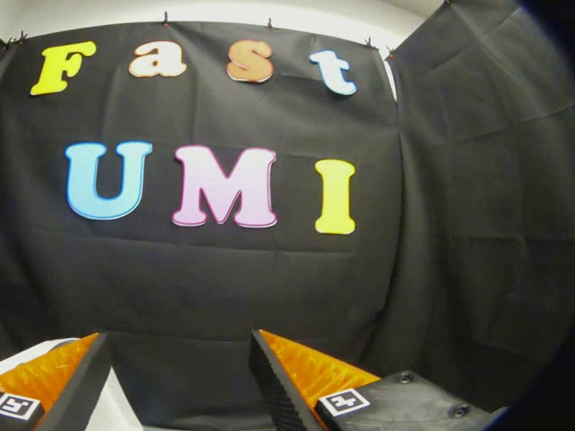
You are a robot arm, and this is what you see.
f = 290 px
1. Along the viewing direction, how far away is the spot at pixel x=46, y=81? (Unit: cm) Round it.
89 cm, roughly.
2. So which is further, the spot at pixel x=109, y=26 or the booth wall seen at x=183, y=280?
The spot at pixel x=109, y=26 is the farther one.
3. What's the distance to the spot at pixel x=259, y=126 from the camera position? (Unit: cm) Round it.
Estimated at 112 cm.
